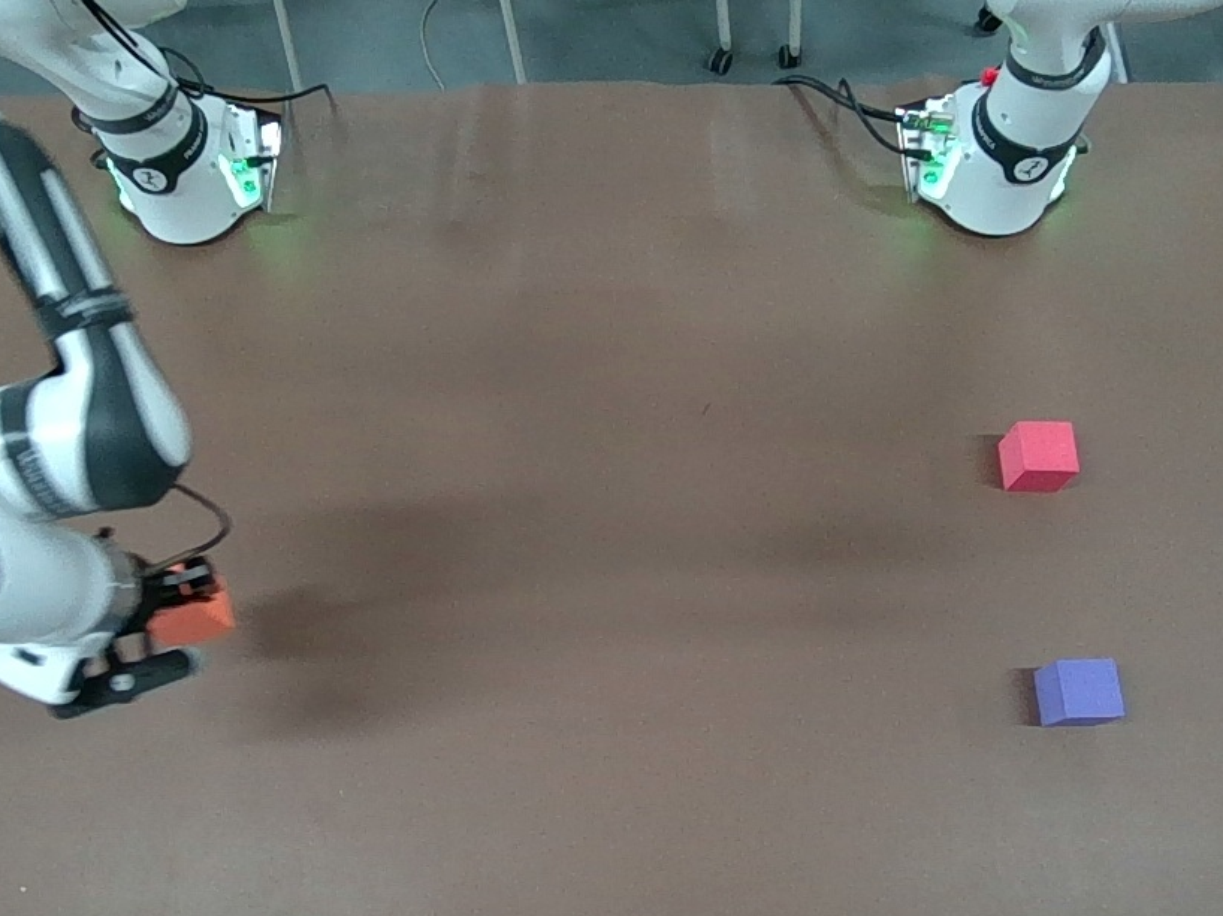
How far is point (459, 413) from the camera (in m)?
1.202
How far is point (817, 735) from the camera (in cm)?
105.2
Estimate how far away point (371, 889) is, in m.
1.009
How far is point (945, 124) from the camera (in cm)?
126.3
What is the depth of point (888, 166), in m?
1.320
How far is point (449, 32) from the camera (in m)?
2.468
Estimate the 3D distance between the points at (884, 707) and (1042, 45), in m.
0.711
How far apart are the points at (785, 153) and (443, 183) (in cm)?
46.3
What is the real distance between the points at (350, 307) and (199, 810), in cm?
62.9
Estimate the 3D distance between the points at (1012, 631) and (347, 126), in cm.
107.2
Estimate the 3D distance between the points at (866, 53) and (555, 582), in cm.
197.4
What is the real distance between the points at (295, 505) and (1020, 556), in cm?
84.0
